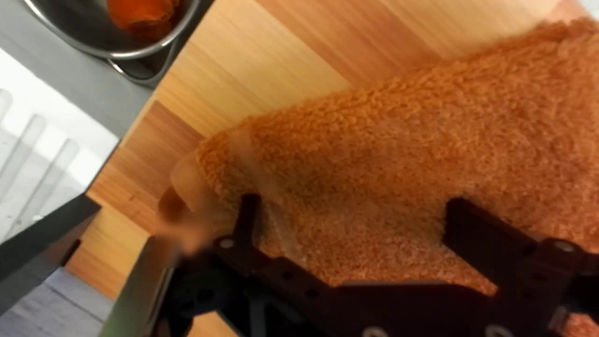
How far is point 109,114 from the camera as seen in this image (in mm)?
171

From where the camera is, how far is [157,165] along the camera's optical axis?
163 mm

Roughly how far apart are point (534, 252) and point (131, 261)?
17.9 cm

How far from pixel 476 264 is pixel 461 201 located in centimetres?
2.7

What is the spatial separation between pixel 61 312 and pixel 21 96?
0.10 meters

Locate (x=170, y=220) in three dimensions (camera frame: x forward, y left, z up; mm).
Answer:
(171, 64, -26)

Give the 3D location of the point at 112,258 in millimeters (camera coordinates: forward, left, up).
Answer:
(181, 98, -47)

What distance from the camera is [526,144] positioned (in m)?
0.14

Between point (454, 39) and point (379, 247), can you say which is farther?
point (379, 247)

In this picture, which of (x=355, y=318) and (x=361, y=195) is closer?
(x=355, y=318)

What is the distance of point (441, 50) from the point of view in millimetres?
140

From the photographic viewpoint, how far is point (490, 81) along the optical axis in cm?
13.5

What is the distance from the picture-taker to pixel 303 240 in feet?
0.53

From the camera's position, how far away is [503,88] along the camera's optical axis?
13.4 centimetres

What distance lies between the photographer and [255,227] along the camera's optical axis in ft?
0.43

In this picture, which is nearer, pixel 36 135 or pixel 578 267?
pixel 578 267

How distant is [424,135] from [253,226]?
0.08 metres

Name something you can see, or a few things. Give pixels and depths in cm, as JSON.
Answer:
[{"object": "orange-red toy", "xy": [141, 19], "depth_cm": 19.8}, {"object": "orange cloth", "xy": [398, 154], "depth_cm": 14.6}]
